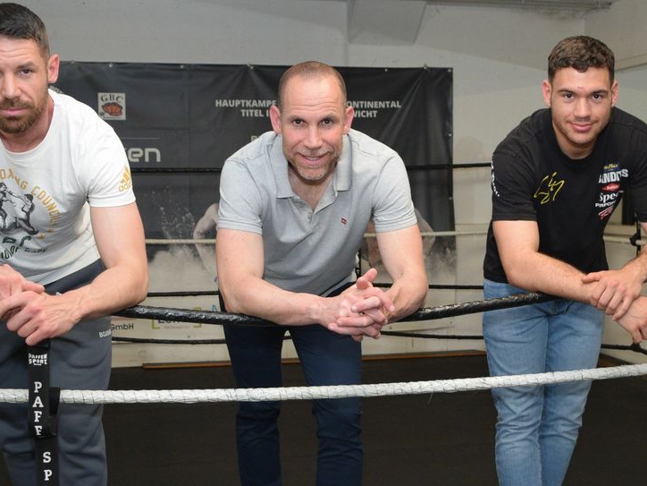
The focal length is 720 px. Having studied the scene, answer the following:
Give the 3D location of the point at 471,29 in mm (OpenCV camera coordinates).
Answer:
(1132, -1637, 5572)

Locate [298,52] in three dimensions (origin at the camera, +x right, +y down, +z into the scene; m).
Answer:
(-0.18, -1.41, 5.31)

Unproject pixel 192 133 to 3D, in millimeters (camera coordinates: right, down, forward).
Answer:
(-934, -778, 5102)

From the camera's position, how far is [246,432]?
6.62ft

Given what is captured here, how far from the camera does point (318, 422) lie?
1.89 metres

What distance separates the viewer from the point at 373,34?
5.37 metres

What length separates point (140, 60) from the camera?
5.04 meters

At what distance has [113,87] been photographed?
16.2ft

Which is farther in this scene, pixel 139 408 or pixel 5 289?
pixel 139 408

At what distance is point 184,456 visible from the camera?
3.24 m

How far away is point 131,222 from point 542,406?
129cm

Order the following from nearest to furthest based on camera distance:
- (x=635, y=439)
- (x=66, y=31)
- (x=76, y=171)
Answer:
1. (x=76, y=171)
2. (x=635, y=439)
3. (x=66, y=31)

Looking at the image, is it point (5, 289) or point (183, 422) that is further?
point (183, 422)

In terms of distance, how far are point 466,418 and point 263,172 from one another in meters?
2.42

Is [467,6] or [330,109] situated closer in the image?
[330,109]

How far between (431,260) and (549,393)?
3387 millimetres

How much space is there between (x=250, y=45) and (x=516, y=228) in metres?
3.62

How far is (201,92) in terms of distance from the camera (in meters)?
5.10

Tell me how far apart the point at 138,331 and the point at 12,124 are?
3.62 meters

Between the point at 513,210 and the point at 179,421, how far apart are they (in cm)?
237

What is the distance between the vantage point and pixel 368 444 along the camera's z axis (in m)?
3.42

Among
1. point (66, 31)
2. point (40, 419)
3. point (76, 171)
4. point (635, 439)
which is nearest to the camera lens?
point (40, 419)

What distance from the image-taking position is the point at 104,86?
4.93 metres
